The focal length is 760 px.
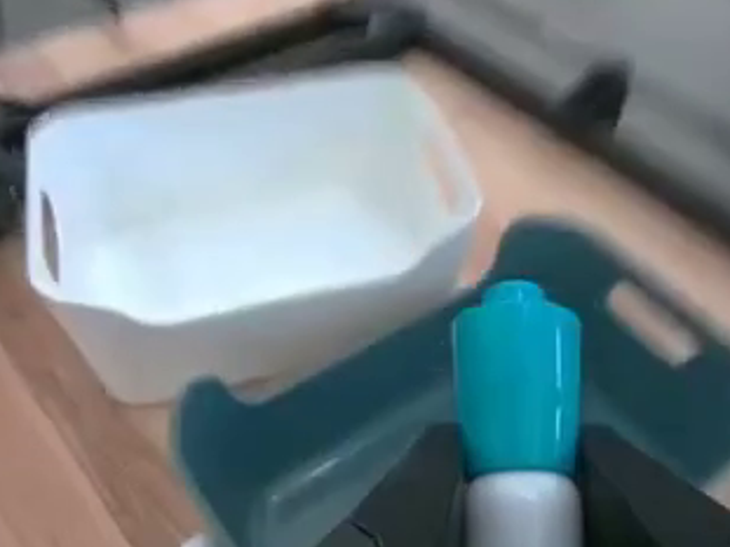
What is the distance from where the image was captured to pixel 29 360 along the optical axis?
387 mm

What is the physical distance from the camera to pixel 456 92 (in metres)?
0.559

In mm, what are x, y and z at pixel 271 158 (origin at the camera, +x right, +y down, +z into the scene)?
(-51, -64, 441)

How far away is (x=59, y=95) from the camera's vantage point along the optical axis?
0.539 metres

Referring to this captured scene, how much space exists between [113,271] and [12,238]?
71 millimetres

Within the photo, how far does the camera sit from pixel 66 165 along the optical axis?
15.70 inches

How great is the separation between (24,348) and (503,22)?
2284 mm

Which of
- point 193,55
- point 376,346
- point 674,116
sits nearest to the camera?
point 376,346

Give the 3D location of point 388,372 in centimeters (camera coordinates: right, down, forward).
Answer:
(1.1, 4.4, 33.5)

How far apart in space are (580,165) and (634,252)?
0.279 ft

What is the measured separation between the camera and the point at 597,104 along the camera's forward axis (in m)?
0.515

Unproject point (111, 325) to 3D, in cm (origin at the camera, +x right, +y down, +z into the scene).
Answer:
(-10.3, 2.2, 32.6)

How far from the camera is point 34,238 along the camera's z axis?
34.6 centimetres

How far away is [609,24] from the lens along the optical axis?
2.438 metres

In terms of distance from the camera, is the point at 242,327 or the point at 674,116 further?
the point at 674,116

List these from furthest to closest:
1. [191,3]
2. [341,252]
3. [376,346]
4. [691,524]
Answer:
1. [191,3]
2. [341,252]
3. [376,346]
4. [691,524]

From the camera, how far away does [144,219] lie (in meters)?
0.436

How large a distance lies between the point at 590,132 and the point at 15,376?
36.9 centimetres

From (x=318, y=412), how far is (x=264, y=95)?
0.598 feet

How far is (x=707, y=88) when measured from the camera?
2.202 m

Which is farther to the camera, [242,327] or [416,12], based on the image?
[416,12]

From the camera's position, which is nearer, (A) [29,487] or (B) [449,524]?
(B) [449,524]

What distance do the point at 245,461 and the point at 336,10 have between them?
0.405 m
